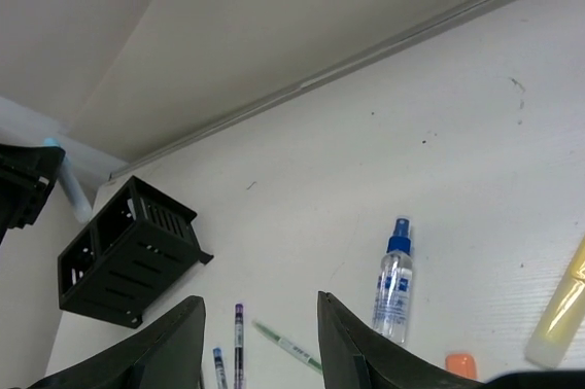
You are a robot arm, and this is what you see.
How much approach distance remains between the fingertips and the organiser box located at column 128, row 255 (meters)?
0.263 m
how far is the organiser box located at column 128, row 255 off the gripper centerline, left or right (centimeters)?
19.0 cm to the left
